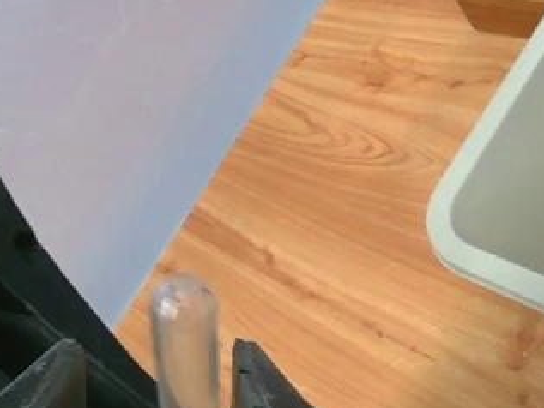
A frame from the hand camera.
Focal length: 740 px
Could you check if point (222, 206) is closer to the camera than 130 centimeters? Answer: Yes
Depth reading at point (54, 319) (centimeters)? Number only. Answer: 16.2
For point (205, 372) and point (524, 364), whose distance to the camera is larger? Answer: point (524, 364)
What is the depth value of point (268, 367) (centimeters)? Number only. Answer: 12.5
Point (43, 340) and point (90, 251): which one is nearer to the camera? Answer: point (43, 340)
